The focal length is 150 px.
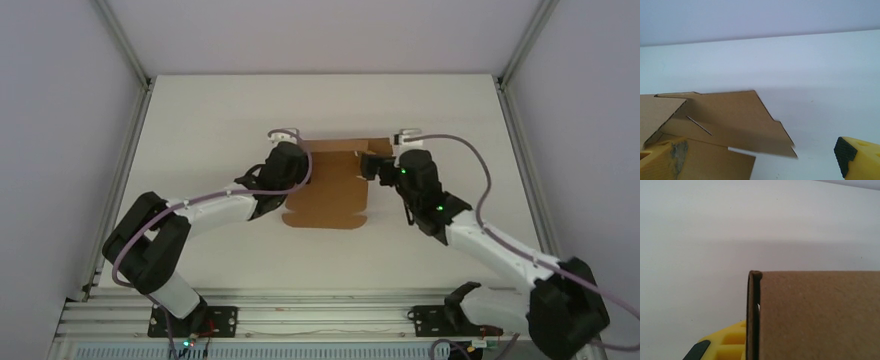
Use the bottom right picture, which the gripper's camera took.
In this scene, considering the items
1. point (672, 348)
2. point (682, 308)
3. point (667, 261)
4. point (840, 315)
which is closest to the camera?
point (840, 315)

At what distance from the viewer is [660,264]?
208mm

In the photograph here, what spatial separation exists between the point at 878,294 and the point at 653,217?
30.5cm

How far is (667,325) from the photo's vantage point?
174mm

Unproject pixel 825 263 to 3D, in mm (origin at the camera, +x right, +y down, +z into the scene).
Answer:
(126, -12, 277)

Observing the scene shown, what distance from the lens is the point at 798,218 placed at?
0.322 meters

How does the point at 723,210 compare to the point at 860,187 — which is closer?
the point at 723,210

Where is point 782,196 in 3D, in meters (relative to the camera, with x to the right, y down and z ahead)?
(0.057, -0.177, 0.350)

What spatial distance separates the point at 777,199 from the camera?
339 millimetres

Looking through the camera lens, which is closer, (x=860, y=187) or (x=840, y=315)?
(x=840, y=315)

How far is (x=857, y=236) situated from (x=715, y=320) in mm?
352

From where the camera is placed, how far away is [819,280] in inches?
2.33

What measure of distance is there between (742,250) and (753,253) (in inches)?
0.83

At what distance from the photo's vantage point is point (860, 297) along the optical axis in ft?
0.177

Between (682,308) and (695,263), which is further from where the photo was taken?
(695,263)

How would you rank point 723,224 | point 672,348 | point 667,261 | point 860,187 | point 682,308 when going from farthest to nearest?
point 860,187
point 723,224
point 667,261
point 682,308
point 672,348

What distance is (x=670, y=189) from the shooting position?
28.2 centimetres

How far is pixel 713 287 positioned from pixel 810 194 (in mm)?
345

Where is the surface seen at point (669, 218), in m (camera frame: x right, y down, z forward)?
(-0.153, -0.088, 0.249)

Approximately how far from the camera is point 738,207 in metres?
0.298

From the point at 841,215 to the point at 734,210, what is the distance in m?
0.268

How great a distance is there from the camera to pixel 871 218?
1.278 feet

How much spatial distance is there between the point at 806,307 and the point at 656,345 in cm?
18.6
